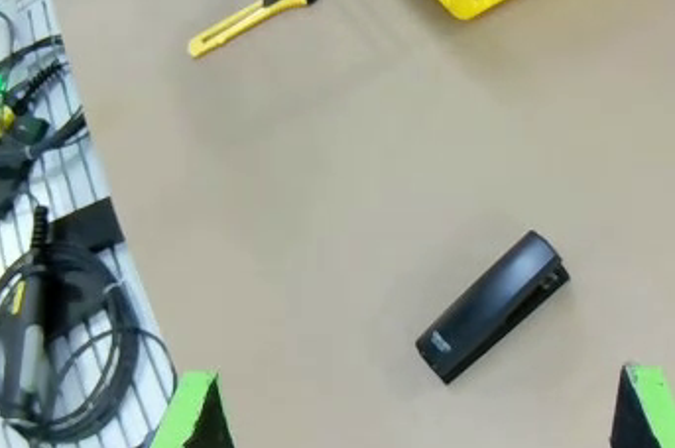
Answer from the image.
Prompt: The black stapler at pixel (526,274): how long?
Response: Approx. 11.2 centimeters

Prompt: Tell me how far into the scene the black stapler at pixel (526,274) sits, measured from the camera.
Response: Approx. 46.0 centimeters

